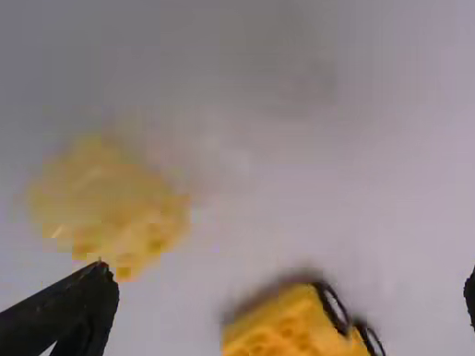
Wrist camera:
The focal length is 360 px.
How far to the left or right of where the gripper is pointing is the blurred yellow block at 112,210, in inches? Left: 2.3 inches
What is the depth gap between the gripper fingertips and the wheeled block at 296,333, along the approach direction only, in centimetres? ~4.2 centimetres
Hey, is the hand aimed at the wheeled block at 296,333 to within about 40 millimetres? No
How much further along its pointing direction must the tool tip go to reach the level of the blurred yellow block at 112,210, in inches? ~1.2 inches
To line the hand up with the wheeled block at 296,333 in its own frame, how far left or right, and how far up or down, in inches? Right: 0.2 inches / down: 3.0 inches
